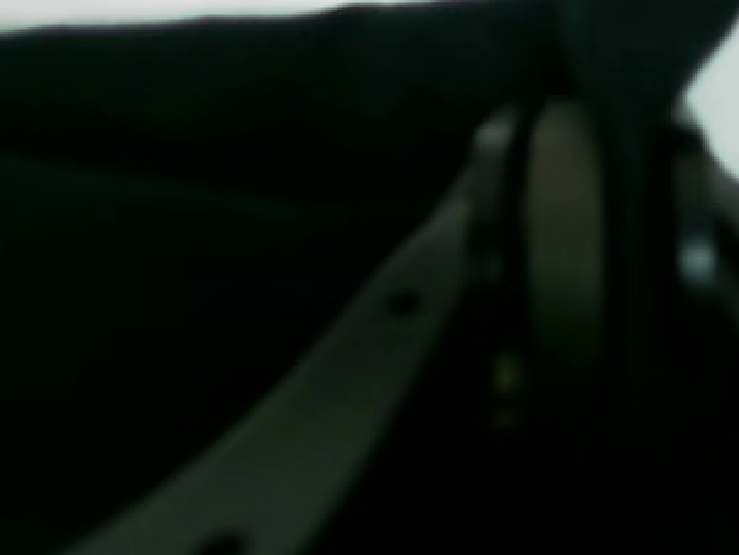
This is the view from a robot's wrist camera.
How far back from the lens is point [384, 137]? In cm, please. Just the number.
14.8

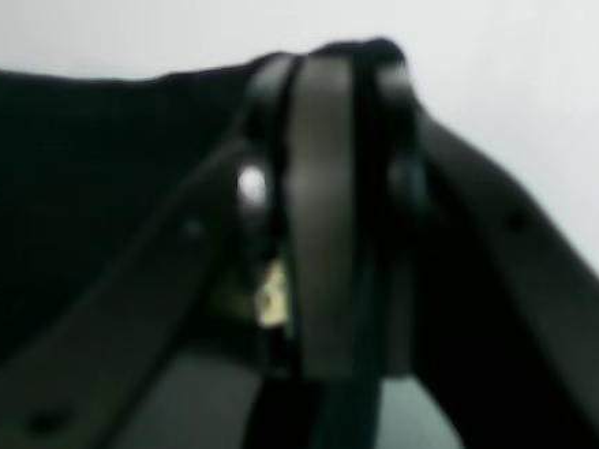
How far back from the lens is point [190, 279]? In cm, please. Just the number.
7.9

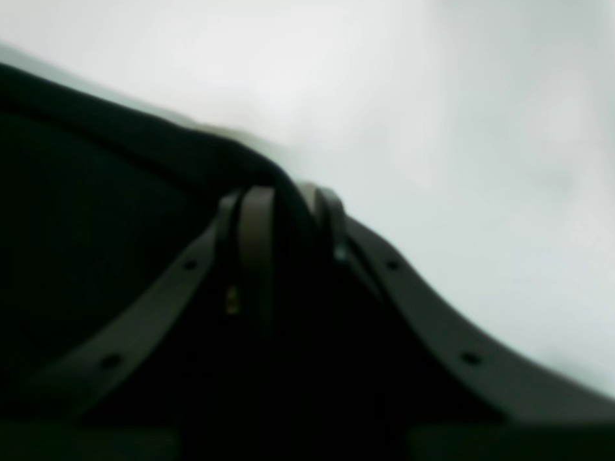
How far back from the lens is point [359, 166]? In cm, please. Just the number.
14.5

